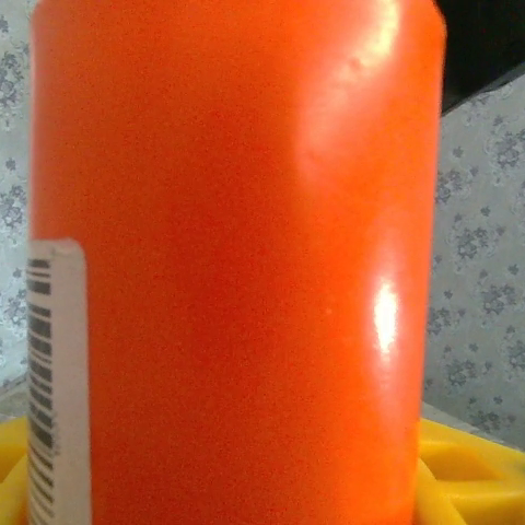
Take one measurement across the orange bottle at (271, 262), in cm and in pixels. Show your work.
Physical span ≈ 5.1 cm
Edges: (28, 262), (429, 262)
Span in pixels = 429 − 28 = 401 px
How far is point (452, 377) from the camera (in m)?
0.653
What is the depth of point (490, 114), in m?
0.531
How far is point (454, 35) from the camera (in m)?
0.137
